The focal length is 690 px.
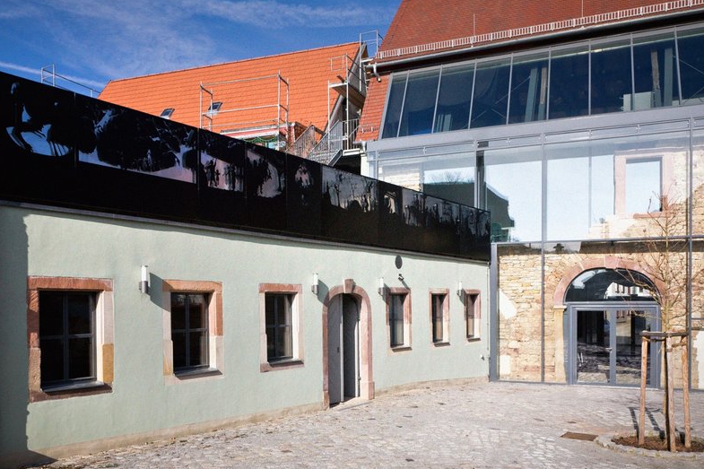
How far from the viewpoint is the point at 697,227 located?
16.2 metres

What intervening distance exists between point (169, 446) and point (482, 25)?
56.2 feet

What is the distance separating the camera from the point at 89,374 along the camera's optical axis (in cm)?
814

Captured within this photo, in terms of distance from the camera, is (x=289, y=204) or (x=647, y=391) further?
(x=647, y=391)

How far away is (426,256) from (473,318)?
3.01 metres

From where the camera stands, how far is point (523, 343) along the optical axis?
17572 mm

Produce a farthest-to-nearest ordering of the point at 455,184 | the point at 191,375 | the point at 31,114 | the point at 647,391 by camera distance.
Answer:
1. the point at 455,184
2. the point at 647,391
3. the point at 191,375
4. the point at 31,114

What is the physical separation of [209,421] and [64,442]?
232cm

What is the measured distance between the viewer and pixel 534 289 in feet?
57.9

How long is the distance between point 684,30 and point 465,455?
14.2m

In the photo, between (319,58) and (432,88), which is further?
(319,58)

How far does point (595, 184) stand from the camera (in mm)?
17398

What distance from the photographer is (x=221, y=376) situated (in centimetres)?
981

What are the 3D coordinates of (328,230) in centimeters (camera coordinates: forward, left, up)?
(1234, 42, 8)

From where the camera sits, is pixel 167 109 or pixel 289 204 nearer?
pixel 289 204

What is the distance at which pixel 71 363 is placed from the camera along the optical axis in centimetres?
793

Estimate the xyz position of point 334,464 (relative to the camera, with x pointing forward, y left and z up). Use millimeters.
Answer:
(8008, 197, -2657)

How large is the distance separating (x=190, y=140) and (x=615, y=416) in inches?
336

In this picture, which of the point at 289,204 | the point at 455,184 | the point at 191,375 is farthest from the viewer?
the point at 455,184

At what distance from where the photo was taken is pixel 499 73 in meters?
19.6

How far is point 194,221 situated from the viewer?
9.59 metres

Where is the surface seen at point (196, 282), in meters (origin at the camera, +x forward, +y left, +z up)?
(9.53, 2.14, -0.65)

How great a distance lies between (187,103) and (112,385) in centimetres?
2125
